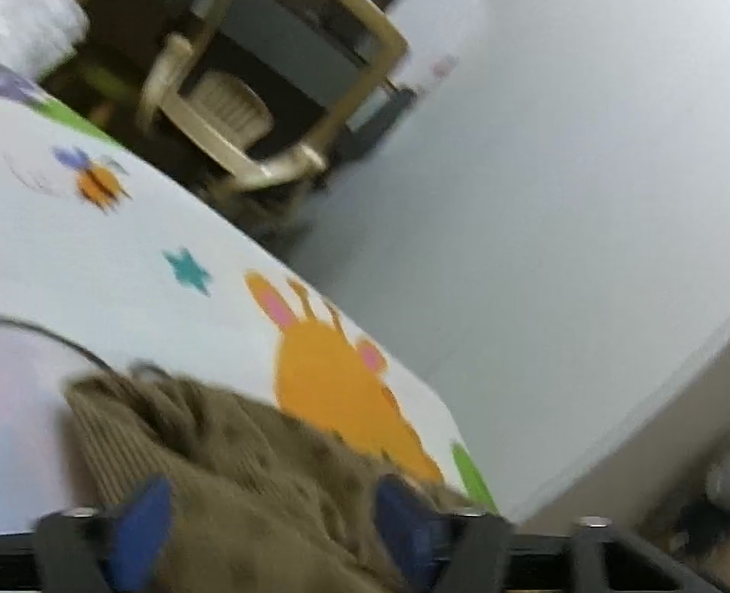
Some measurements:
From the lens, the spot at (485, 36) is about 1.511 metres away.
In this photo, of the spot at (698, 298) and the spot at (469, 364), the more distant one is the spot at (469, 364).
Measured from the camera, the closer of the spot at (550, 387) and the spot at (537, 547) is the spot at (537, 547).
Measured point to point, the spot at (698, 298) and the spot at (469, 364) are 0.468 metres apart.
